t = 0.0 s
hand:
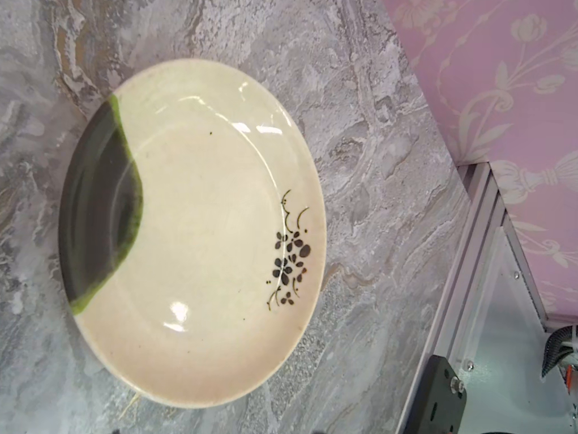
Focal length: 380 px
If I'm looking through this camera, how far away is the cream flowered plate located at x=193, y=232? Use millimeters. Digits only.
185
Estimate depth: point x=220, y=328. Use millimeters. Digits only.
193
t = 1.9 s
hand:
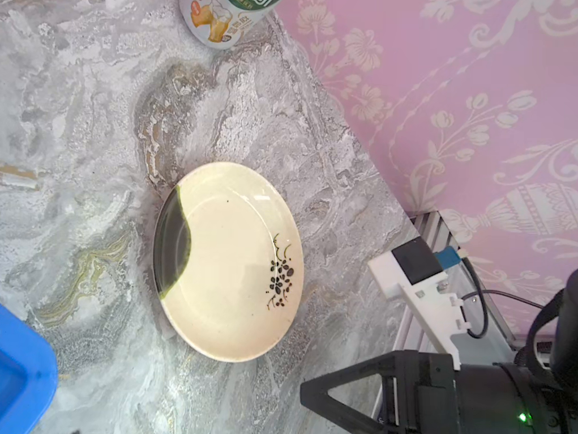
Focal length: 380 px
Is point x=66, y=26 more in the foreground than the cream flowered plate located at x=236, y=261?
yes
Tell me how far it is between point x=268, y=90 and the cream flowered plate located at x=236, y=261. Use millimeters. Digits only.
171
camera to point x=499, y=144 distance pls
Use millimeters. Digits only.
507
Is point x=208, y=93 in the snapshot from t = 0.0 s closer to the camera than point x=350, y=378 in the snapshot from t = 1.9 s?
yes
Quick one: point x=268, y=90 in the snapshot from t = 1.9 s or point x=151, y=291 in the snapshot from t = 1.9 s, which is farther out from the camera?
point x=268, y=90 in the snapshot from t = 1.9 s
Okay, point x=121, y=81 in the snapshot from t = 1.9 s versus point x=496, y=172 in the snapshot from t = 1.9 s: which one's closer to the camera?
point x=121, y=81 in the snapshot from t = 1.9 s
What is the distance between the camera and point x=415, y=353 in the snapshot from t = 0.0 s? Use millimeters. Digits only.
347
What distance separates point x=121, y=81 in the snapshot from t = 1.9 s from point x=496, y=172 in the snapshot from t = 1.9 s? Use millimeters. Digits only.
457
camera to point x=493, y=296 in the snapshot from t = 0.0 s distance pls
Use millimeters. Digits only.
472
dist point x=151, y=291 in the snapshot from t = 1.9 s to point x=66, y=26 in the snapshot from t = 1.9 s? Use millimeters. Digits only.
190
